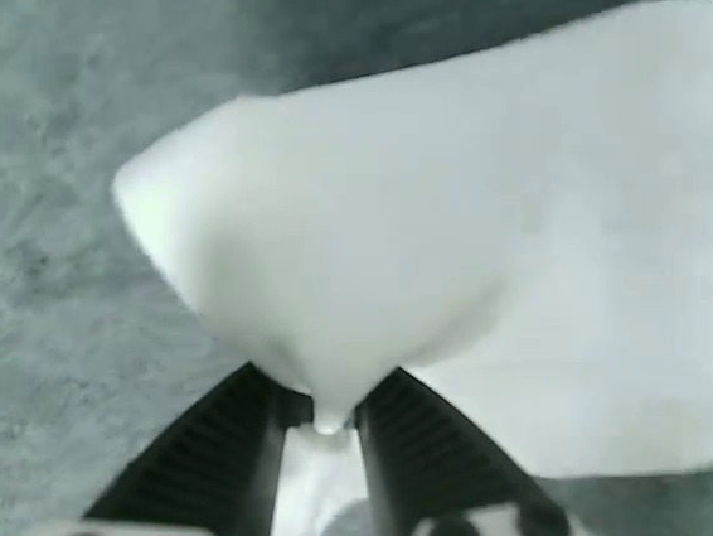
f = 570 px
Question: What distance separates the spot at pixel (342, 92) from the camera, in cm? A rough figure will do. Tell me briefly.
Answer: The camera sees the spot at pixel (342, 92) at a depth of 14 cm.

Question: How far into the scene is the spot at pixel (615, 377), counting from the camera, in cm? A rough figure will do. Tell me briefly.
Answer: Relative to the camera, the spot at pixel (615, 377) sits at a depth of 17 cm.

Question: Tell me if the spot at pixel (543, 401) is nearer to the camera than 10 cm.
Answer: no

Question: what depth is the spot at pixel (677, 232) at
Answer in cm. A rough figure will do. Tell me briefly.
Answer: Measured from the camera, the spot at pixel (677, 232) is 15 cm away.

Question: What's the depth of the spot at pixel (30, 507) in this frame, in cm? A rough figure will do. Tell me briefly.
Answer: Relative to the camera, the spot at pixel (30, 507) sits at a depth of 21 cm.

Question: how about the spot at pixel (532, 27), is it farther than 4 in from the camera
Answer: yes

